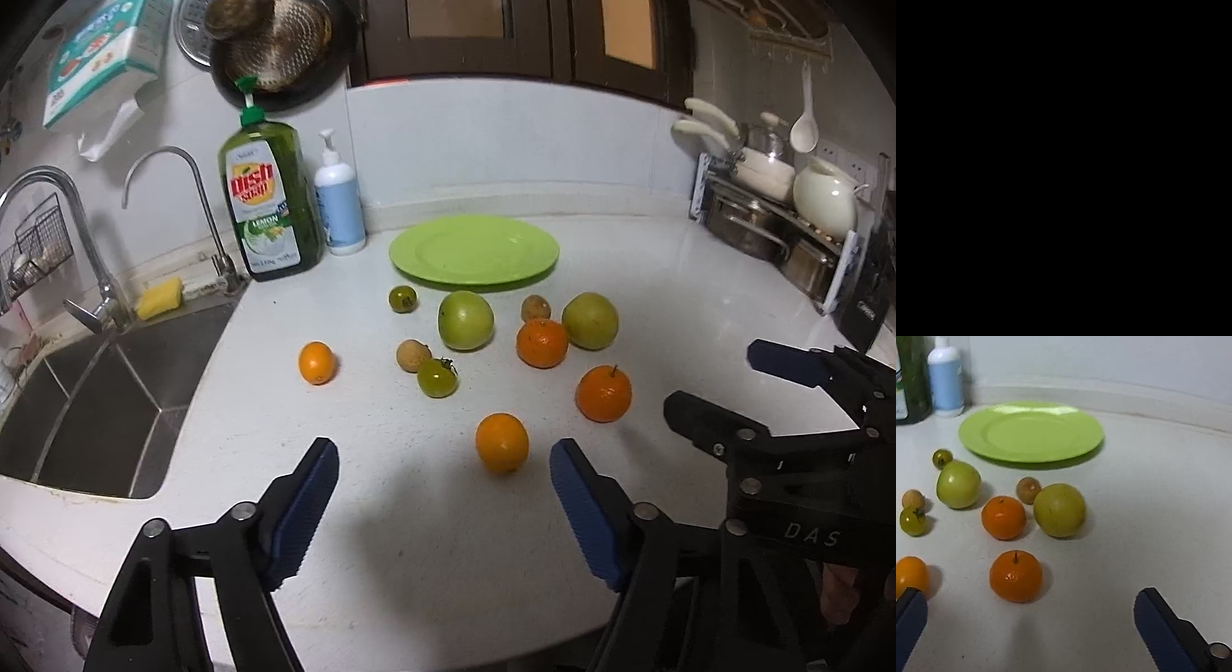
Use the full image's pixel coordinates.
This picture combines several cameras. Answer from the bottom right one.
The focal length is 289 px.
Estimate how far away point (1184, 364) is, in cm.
46.2
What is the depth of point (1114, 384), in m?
0.517
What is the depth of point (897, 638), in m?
0.081
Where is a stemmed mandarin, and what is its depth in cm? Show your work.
Position in the image: (1016, 577)
Edge pixels: (989, 574), (1043, 578)
Size in the image = sqrt((1043 - 989)^2 + (578 - 574)^2) = 54 px
Real size: about 4.0 cm
Depth = focal length * real size / size in the image = 289 * 4.0 / 54 = 21.4 cm
